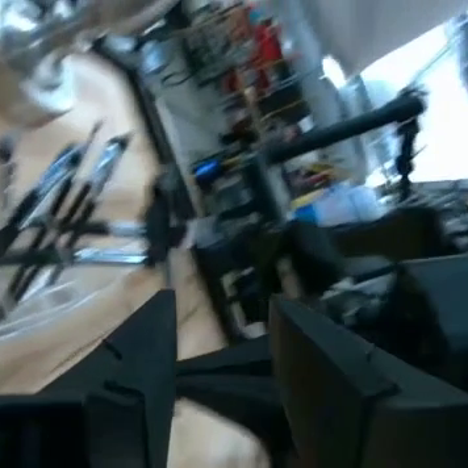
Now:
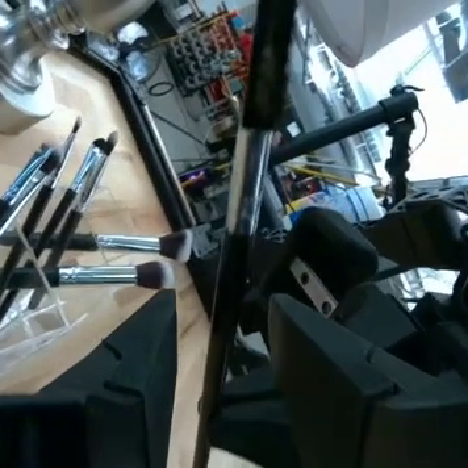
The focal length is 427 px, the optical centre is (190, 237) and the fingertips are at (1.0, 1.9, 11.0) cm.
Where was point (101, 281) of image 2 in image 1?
[113, 262]
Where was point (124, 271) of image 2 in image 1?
[132, 256]
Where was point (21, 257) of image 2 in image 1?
[44, 239]
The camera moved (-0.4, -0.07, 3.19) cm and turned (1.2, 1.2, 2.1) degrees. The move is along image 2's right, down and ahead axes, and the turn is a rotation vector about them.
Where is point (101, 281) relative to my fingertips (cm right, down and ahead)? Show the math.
In image 1: (113, 262)
Lens distortion: small
With the camera's turn undone = (113, 262) rotated by (-1.2, -1.2, -2.1) degrees = (105, 274)
Shift in y = 274 - 281 = -7 px, too small to triangulate
Depth by eye ≈ 26.2 cm
Right of the camera = (x - centre x) × depth / focal length = (101 - 190) × 26.2 / 427 = -5.5 cm
Down from the camera = (y - centre y) × depth / focal length = (281 - 237) × 26.2 / 427 = 2.7 cm
From the fingertips = (right, down, depth) - fingertips = (-5.5, 2.7, 26.2) - (1.0, 1.9, 11.0) = (-6.5, 0.8, 15.2) cm
Between the fingers? no
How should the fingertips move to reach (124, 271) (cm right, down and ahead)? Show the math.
In image 1: (132, 256)
Lens distortion: small
With the camera's turn undone = (132, 256) rotated by (-1.2, -1.2, -2.1) degrees = (124, 267)
Shift in y = 267 - 271 = -4 px, too small to triangulate
Depth by eye ≈ 26.8 cm
Right of the camera = (x - centre x) × depth / focal length = (124 - 190) × 26.8 / 427 = -4.1 cm
Down from the camera = (y - centre y) × depth / focal length = (271 - 237) × 26.8 / 427 = 2.1 cm
From the fingertips = (right, down, depth) - fingertips = (-4.1, 2.1, 26.8) - (1.0, 1.9, 11.0) = (-5.1, 0.2, 15.8) cm
Between the fingers? no
